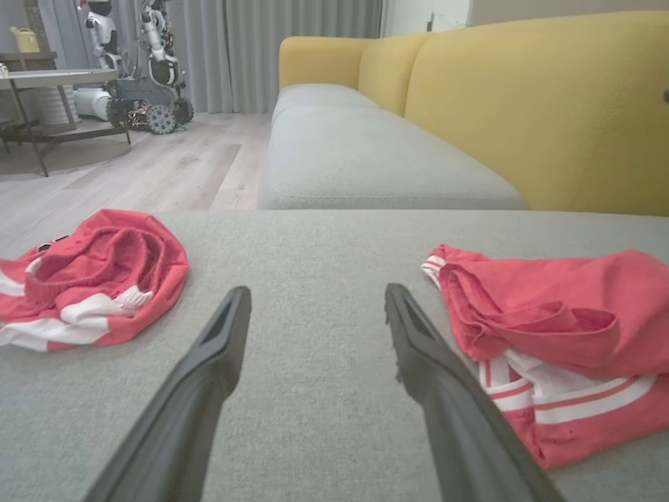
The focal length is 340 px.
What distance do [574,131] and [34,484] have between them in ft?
2.889

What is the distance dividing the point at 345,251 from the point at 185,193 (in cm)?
136.8

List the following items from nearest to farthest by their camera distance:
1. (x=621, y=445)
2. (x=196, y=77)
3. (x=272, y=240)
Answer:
(x=621, y=445) < (x=272, y=240) < (x=196, y=77)

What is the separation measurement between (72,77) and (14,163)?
679 mm

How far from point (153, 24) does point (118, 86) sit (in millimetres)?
573

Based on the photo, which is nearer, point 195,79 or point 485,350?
point 485,350

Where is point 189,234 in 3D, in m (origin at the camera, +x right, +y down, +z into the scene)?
(-0.181, -0.021, 0.418)

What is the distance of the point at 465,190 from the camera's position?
0.720 m

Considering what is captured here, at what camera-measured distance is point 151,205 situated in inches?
55.09

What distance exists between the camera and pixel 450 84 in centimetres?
118.0

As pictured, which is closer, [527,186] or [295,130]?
[527,186]

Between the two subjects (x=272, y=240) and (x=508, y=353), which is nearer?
(x=508, y=353)

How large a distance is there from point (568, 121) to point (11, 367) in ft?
2.938

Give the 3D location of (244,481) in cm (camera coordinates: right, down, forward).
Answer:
(-5.0, 13.0, 18.2)

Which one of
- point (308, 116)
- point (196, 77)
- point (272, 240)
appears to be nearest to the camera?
point (272, 240)

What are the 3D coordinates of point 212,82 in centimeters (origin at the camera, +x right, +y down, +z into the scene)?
(-120.6, -167.0, 336.5)

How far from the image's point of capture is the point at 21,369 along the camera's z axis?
0.756 feet

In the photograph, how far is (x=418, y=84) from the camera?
1.472 m

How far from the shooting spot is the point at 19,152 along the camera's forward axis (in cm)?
200.3

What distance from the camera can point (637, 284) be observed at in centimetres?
25.0

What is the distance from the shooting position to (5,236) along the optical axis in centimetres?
111.8

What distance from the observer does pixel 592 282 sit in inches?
10.23

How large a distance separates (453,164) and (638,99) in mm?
340
